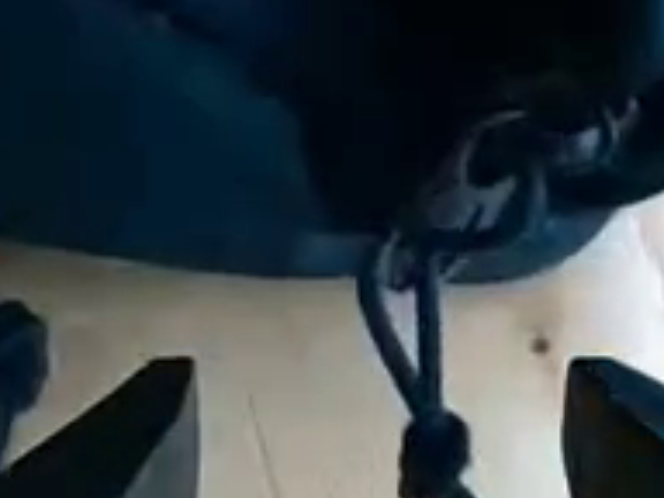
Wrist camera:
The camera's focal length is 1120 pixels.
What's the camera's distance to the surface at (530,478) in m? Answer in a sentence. The depth of the surface at (530,478) is 0.153 m.
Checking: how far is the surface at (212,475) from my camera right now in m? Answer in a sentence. The surface at (212,475) has a depth from the camera of 0.139 m.
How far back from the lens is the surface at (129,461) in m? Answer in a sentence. The z-distance from the camera to the surface at (129,461) is 0.080 m.
